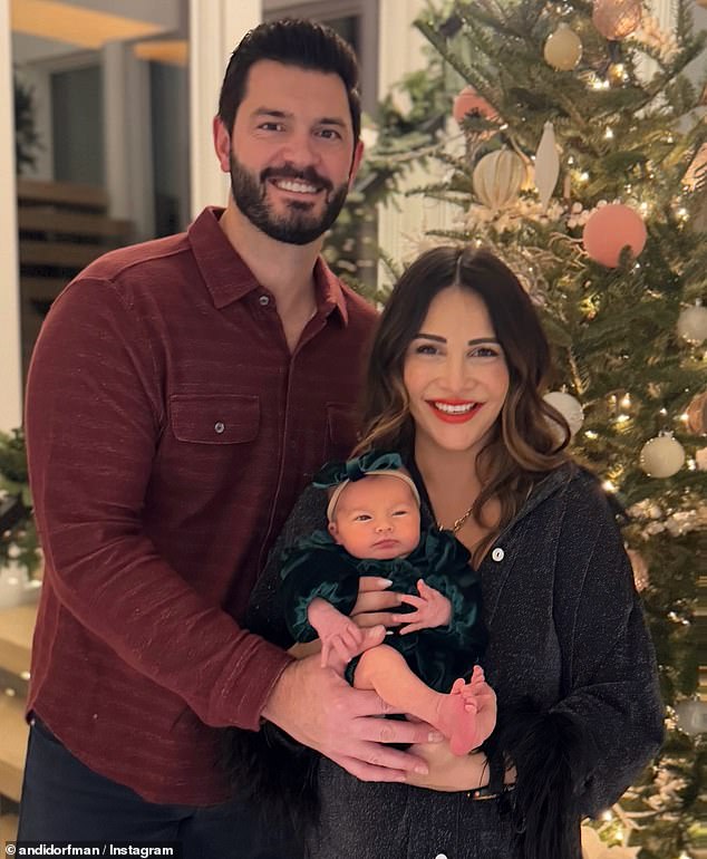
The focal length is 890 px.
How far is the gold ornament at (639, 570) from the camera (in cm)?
175.3
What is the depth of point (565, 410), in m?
1.682
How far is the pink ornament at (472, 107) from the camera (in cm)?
202.3
